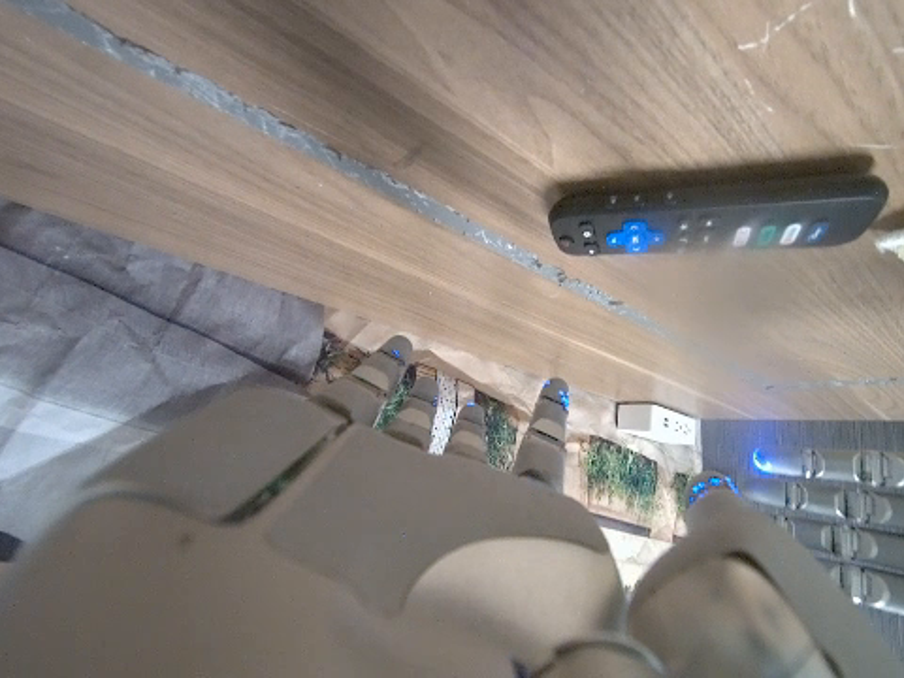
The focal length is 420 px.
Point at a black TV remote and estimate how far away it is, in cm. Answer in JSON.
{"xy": [818, 209], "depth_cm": 16.9}
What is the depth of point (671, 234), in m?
0.20
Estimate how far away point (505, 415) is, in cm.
57.8
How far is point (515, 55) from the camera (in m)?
0.15
